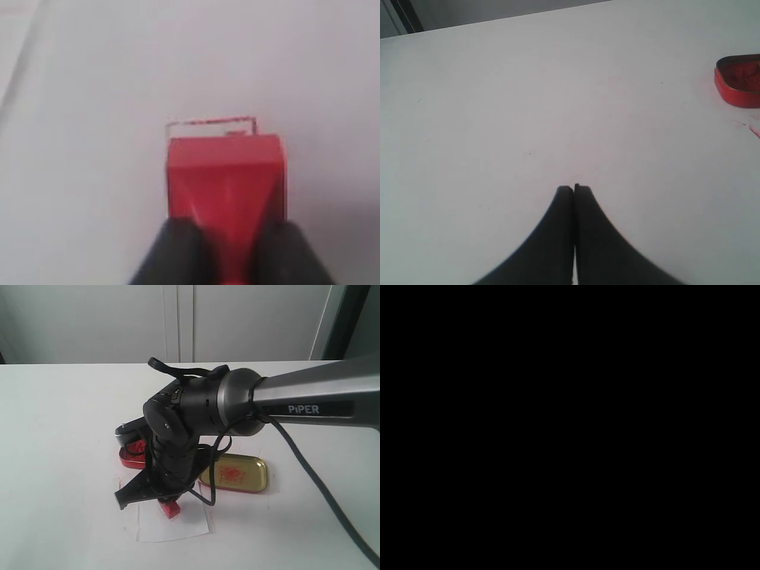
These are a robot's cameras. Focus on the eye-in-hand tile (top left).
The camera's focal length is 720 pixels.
the stamp at <223, 181> depth estimate ... 11.9 centimeters
3D dist the stamp at <223, 181> to the paper at <376, 134> ... 5.9 centimeters
range the spot at pixel <259, 59> to the spot at pixel <365, 212> ... 4.3 centimeters
depth reading for the spot at pixel <365, 212> ... 16.7 centimeters
estimated depth of the paper at <376, 134> ... 16.4 centimeters
